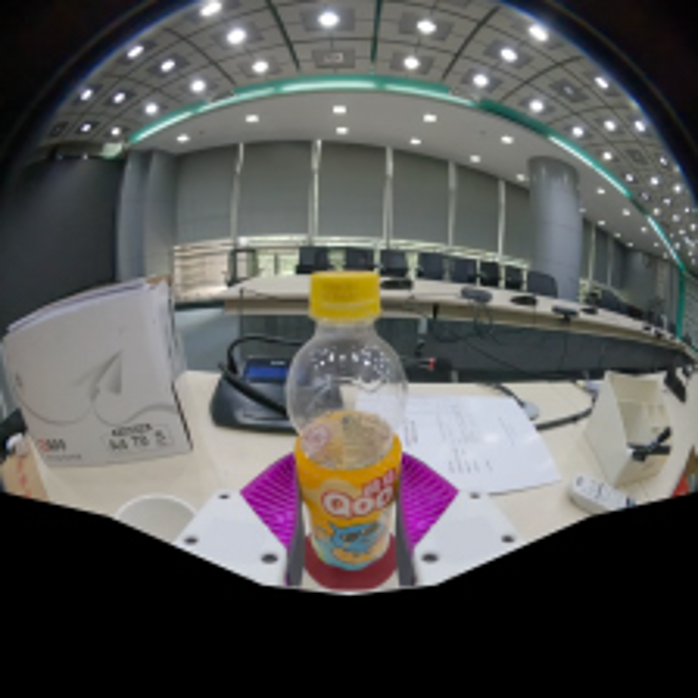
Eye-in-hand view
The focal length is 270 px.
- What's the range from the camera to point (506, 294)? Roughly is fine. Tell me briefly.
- Looks like 1.9 m.
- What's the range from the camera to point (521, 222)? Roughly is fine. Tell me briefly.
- Looks like 5.0 m.
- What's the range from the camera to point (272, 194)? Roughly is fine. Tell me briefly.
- Looks like 4.2 m.
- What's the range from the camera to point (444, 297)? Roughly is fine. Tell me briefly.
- Looks like 1.5 m.
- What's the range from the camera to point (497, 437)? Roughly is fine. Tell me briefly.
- Looks like 0.3 m.
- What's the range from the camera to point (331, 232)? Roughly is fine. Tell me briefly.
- Looks like 4.6 m.
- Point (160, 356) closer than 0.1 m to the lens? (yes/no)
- no
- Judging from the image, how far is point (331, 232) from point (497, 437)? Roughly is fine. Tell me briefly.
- Just about 4.9 m.
